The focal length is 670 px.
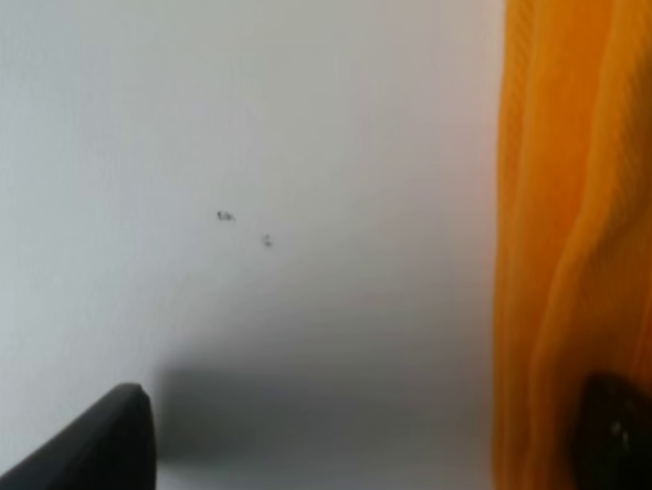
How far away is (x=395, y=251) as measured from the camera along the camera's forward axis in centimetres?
12.7

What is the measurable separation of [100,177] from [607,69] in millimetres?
87

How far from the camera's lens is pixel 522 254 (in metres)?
0.11

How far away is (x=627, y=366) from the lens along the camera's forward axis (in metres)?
0.11

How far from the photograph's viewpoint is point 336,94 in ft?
0.40

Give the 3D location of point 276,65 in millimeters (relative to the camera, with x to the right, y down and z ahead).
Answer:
(-9, -32, 121)

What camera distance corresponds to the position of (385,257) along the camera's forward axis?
12.7 centimetres

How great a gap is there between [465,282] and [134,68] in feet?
0.24

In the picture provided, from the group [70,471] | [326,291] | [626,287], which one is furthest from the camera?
[326,291]

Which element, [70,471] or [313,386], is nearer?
[70,471]

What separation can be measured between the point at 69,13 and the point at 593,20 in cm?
8.7

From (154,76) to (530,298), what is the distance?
0.08 m

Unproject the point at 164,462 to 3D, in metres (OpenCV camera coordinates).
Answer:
(-0.031, 0.042, 0.131)

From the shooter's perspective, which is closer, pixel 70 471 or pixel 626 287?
pixel 70 471

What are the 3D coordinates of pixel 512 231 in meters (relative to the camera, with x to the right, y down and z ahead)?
(0.031, -0.002, 0.114)

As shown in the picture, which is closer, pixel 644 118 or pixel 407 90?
pixel 644 118

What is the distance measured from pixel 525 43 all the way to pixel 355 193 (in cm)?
3.9

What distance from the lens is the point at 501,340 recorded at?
11.8 centimetres

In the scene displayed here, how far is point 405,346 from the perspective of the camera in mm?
129

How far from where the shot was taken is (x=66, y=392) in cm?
13.0

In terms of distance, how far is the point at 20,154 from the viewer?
0.12m

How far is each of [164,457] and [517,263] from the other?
0.248 ft

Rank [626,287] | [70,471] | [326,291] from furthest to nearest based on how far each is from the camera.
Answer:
[326,291]
[626,287]
[70,471]
